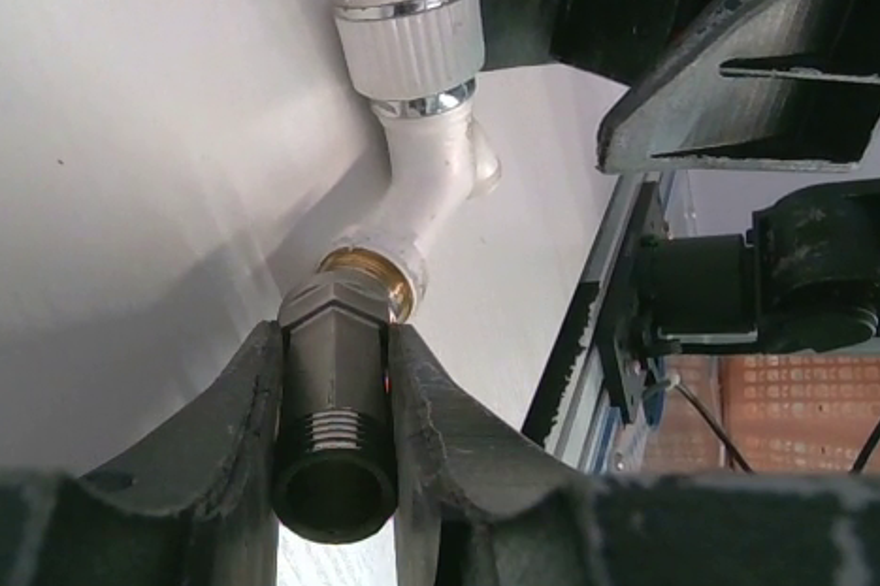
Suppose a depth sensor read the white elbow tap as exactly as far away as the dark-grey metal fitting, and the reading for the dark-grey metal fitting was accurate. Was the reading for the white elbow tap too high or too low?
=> too low
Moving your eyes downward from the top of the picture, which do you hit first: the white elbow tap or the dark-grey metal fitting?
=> the white elbow tap
